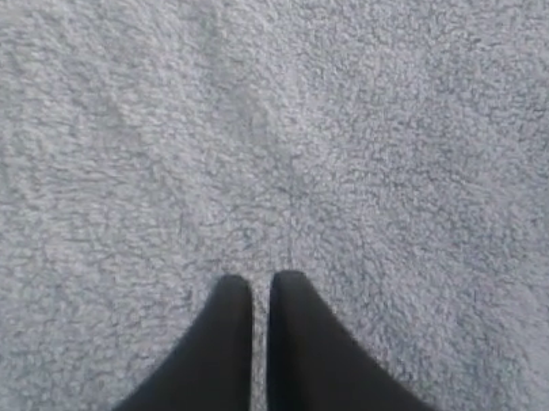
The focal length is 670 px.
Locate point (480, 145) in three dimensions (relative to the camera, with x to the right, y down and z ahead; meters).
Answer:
(0.062, -0.018, 0.203)

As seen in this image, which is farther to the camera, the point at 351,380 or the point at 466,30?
the point at 466,30

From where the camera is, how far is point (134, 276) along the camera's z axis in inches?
6.66

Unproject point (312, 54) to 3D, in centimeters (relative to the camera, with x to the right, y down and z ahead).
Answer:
(1.2, -4.6, 20.1)

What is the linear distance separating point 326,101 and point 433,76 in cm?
3.7

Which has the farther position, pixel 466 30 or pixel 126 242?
pixel 466 30

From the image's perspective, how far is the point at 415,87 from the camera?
20.5 centimetres

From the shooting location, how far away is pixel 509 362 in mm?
179

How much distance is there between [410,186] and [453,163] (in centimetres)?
1.7

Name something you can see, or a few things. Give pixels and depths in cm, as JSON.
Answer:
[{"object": "fluffy towel", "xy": [373, 83], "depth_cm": 20.2}]

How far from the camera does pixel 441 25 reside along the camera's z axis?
0.214 m

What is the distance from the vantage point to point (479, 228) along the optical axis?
0.194m

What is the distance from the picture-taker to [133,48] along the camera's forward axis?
190 mm

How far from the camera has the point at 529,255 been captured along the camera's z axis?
195 millimetres

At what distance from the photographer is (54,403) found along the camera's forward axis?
0.154m

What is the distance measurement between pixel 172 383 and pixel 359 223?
0.113 metres

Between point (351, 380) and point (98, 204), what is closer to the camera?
point (351, 380)

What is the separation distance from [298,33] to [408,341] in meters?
0.096
